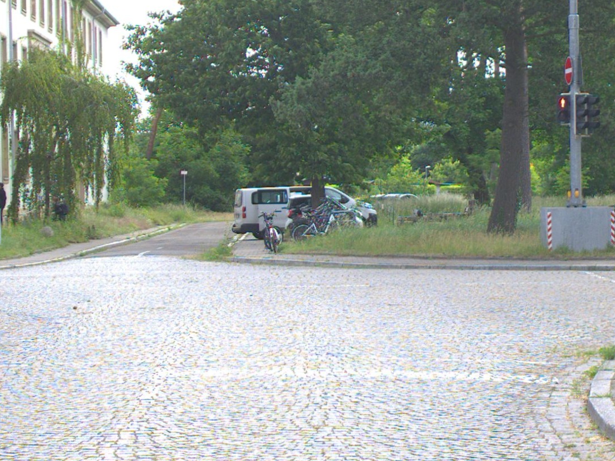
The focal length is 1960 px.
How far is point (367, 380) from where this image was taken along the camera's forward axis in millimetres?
16008

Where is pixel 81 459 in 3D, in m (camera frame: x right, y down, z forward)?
(-1.30, 1.31, 11.29)

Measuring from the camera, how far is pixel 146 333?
831 inches

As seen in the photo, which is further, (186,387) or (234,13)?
(234,13)

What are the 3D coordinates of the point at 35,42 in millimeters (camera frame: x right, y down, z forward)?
(-11014, -7573, 79428)

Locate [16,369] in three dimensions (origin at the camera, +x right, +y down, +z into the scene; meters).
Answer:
(-2.61, 1.24, 17.60)

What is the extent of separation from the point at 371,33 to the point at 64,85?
2553cm

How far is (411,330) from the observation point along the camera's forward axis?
21285mm

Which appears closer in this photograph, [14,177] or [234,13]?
[234,13]

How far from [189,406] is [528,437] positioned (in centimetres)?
271

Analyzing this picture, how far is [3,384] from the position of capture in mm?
16283

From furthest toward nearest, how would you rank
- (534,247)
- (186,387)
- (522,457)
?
(534,247), (186,387), (522,457)

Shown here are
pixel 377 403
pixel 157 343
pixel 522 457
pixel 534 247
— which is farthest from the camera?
pixel 534 247

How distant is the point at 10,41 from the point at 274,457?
63.3 m

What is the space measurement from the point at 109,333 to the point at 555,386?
7053 millimetres

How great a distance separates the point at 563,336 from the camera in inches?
810

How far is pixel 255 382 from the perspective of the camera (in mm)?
15683

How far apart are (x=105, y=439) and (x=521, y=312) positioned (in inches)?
500

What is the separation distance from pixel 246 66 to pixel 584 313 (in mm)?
38184

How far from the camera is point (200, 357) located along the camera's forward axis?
1810 centimetres

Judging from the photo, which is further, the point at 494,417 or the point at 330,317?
the point at 330,317

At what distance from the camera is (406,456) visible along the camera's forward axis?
37.7 ft

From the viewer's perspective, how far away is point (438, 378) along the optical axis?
1633 centimetres
